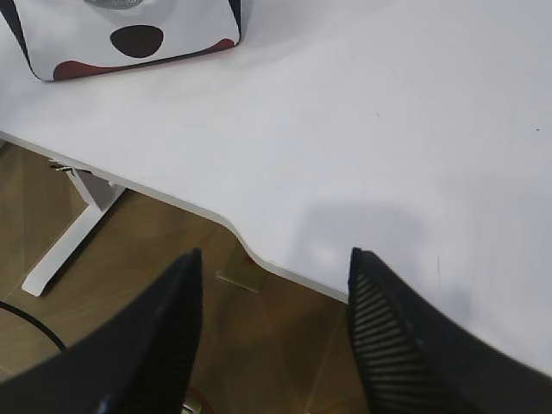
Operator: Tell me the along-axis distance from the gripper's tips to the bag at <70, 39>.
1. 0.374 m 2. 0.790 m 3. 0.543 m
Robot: 1.
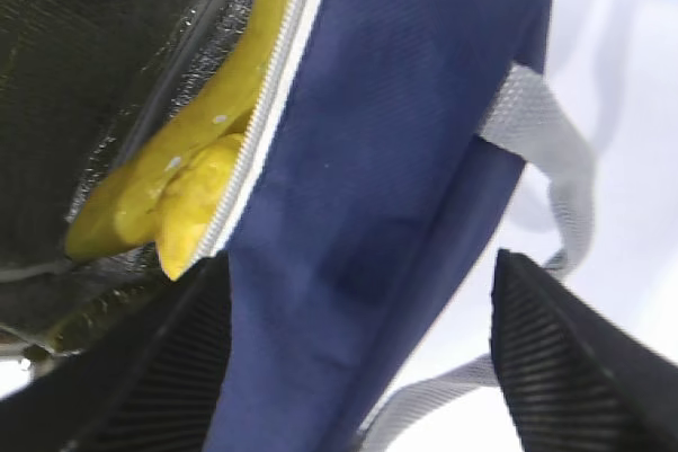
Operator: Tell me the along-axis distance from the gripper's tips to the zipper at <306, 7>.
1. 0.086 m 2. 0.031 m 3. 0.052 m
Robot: 2.
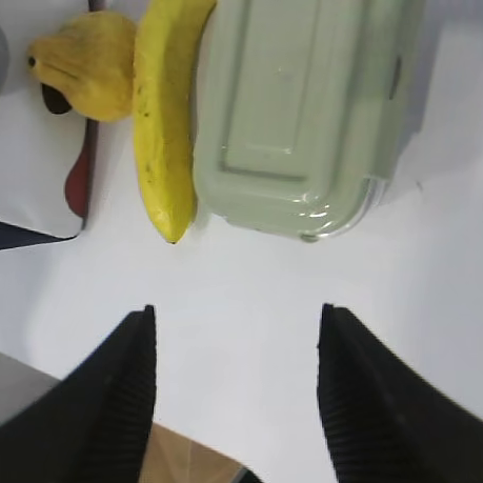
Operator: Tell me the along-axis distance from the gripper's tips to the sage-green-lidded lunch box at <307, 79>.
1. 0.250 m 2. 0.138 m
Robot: 2.
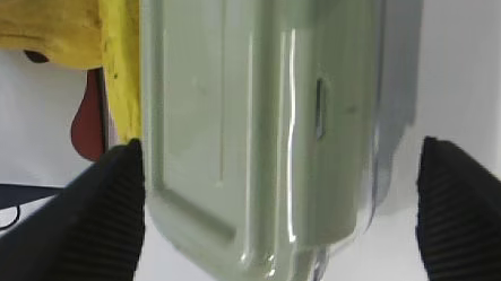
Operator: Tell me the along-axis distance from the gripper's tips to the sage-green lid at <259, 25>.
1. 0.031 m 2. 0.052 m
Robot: 2.
